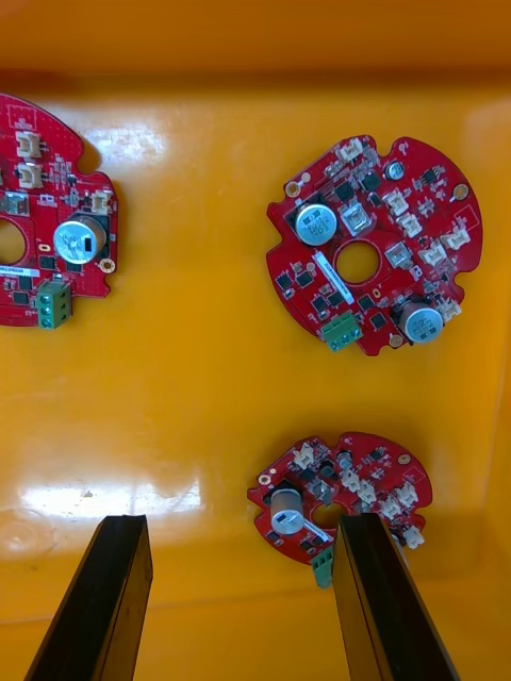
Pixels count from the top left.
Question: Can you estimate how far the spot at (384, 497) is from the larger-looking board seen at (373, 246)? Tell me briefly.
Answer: Just about 12.7 centimetres.

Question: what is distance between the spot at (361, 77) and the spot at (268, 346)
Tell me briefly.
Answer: ~12.0 centimetres

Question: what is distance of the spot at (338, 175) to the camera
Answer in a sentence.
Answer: That's 17.0 centimetres.

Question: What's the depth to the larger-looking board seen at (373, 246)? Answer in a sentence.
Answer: It's roughly 18.0 centimetres from the lens.

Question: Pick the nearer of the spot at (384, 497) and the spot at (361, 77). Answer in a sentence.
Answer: The nearer one is the spot at (361, 77).

